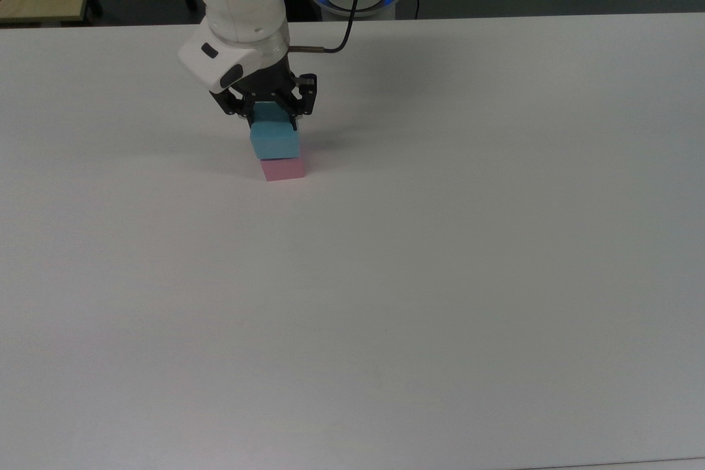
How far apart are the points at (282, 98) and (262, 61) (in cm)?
10.9
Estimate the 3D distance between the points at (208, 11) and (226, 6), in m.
0.05
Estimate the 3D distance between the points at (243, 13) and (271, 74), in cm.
11.4
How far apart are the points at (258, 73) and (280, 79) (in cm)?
3.6
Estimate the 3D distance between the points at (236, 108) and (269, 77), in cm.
12.2
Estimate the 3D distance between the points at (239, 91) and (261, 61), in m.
0.11
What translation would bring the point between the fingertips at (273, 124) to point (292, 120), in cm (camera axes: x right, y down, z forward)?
3.3, -0.1, -2.4
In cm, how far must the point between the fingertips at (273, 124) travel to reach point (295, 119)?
4.2
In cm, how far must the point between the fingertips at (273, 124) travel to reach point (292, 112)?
5.9
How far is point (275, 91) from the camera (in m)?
0.76
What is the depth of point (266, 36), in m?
0.64
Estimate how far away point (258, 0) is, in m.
0.59
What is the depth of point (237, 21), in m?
0.61
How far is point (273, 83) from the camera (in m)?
0.72
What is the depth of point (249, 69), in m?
0.67
